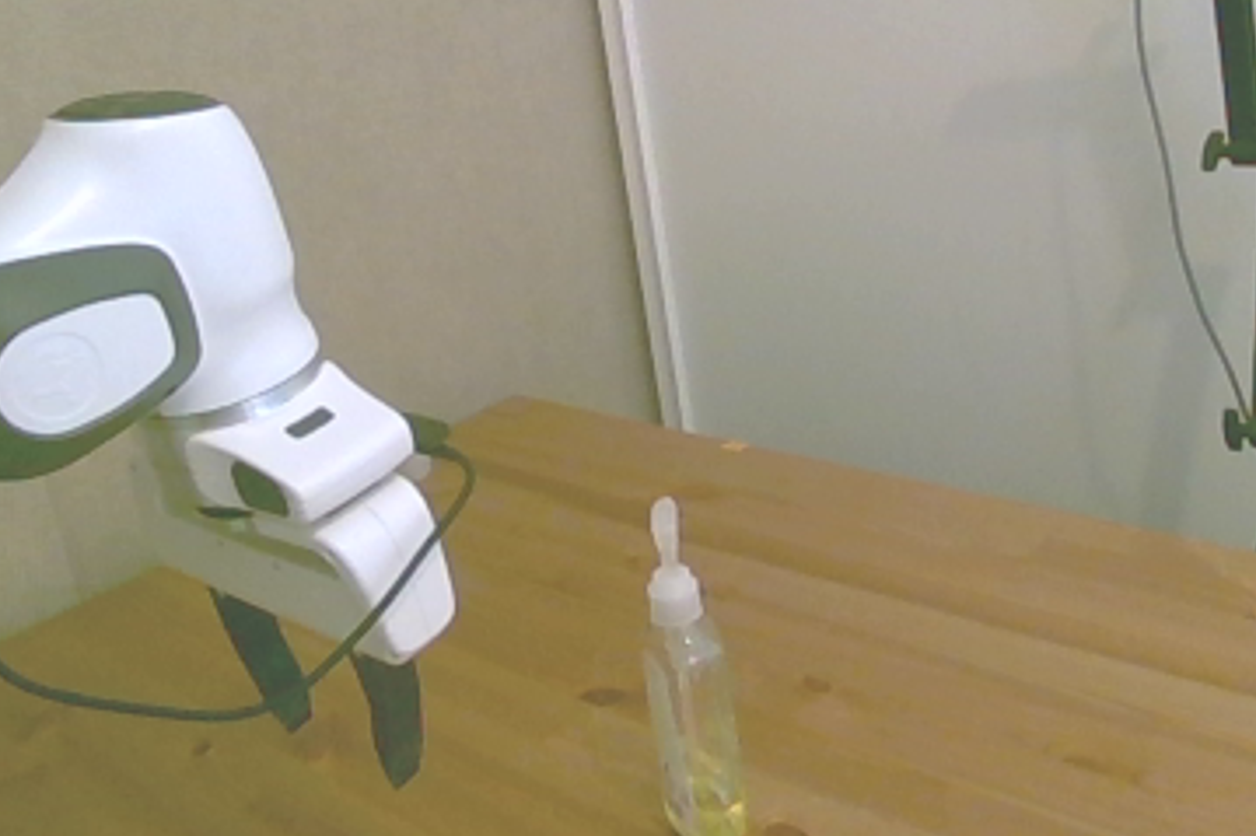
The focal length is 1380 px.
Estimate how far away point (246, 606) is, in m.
0.696
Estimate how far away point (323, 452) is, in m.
0.586
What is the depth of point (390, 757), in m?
0.662
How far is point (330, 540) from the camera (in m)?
0.582
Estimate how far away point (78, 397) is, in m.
0.520
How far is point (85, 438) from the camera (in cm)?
52.5
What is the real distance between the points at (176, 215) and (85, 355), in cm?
7.0
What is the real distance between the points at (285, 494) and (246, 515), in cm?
5.9
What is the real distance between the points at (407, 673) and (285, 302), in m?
0.191
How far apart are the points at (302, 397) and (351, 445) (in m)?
0.039
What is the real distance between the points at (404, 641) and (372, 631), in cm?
1.7
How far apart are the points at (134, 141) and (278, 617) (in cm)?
28.4
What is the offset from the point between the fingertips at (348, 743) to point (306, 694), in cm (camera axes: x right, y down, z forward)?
-2.9, -1.7, 2.5
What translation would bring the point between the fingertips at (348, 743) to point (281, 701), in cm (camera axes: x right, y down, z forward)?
-3.8, -1.7, 1.3
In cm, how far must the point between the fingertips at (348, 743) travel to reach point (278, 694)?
4.6
